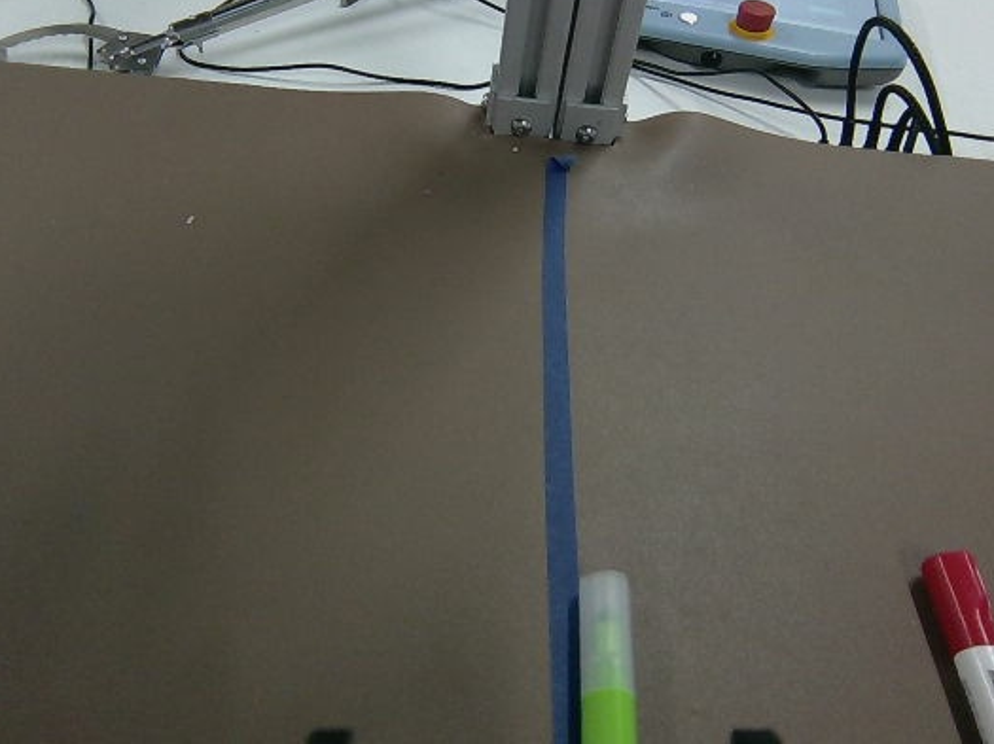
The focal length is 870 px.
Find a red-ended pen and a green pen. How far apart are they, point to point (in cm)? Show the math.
Red-ended pen: pixel (949, 572), depth ≈ 27.9 cm
Green pen: pixel (604, 612), depth ≈ 27.1 cm
Offset across the image ≈ 11.2 cm
Depth offset = 27.9 - 27.1 = 0.8 cm
Total distance = sqrt(offset across the image^2 + depth offset^2) = sqrt(11.2^2 + 0.8^2) = 11.2 cm
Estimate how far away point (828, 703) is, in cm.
25.8
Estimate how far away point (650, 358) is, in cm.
34.9
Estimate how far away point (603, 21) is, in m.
0.399
